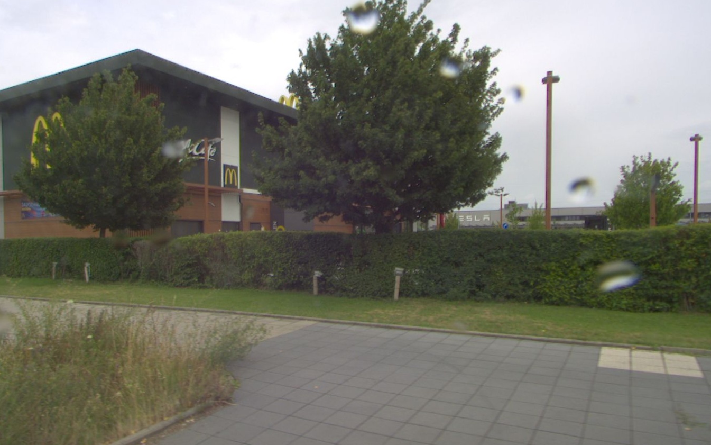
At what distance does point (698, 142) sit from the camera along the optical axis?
2569cm

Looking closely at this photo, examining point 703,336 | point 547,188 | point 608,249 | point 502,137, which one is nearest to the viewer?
point 703,336

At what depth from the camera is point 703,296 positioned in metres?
9.16

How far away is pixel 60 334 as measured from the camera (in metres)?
5.55

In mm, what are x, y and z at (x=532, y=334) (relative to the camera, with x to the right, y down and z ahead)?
(2322, 1428, 7100)

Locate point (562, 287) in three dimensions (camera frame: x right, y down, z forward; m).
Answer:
(3.78, 1.16, 10.00)

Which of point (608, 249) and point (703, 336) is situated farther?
point (608, 249)

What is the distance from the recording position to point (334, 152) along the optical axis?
11.0m

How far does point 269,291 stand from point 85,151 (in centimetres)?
711

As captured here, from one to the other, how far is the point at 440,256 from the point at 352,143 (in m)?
2.84

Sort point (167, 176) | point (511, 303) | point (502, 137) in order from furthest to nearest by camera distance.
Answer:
1. point (167, 176)
2. point (502, 137)
3. point (511, 303)

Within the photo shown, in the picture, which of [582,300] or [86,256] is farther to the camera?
[86,256]

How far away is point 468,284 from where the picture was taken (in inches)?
420

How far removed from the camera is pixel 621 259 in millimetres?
9605

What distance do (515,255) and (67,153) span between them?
41.9 feet

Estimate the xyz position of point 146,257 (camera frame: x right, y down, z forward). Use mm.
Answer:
(-6196, 982, 14796)

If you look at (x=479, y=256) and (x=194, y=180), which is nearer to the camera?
(x=479, y=256)

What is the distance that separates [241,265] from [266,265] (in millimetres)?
971

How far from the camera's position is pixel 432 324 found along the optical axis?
25.7ft

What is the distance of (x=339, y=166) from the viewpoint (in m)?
9.70

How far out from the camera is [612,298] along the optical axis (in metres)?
9.61

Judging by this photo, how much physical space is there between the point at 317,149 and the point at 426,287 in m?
3.54

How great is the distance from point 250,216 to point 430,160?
22.1 metres
